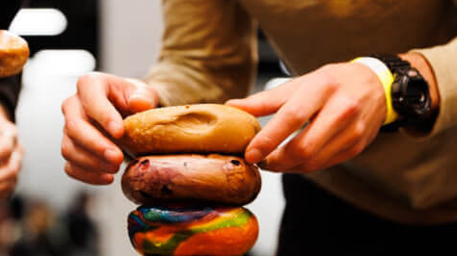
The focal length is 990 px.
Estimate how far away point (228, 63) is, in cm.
105.5
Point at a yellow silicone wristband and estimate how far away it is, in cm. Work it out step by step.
Location: (385, 83)
Endpoints: (370, 57), (396, 120)
Apparent size = √((396 − 370)² + (120 − 57)²) = 68 px
Real size ≈ 5.3 cm
Distance from the camera = focal length × real size / apparent size = 990 × 5.3 / 68 = 77.2 cm
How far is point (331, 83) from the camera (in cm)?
73.0
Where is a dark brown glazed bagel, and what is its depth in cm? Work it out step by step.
Location: (191, 180)
Endpoints: (122, 179), (260, 180)
Apparent size = √((260 − 122)² + (180 − 179)²) = 138 px
Real size ≈ 10.3 cm
Distance from the camera = focal length × real size / apparent size = 990 × 10.3 / 138 = 73.9 cm
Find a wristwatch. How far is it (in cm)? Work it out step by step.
Location: (407, 94)
Endpoints: (394, 55), (416, 127)
Apparent size = √((416 − 394)² + (127 − 55)²) = 75 px
Real size ≈ 5.9 cm
Distance from the camera = focal length × real size / apparent size = 990 × 5.9 / 75 = 77.9 cm
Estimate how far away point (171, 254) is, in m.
0.751
